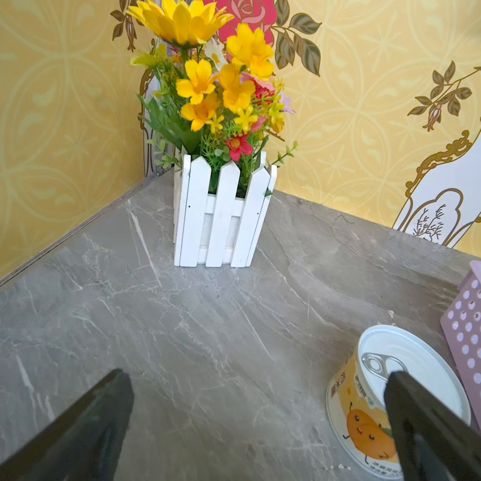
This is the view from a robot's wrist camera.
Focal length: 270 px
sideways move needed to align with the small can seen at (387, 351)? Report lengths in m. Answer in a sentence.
To line the gripper up with the small can seen at (387, 351), it needs to move 0.098 meters right.
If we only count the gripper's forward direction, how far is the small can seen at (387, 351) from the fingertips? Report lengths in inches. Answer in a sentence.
Depth-wise, along the approach, the small can seen at (387, 351) lies in front of the fingers by 3.1 inches.
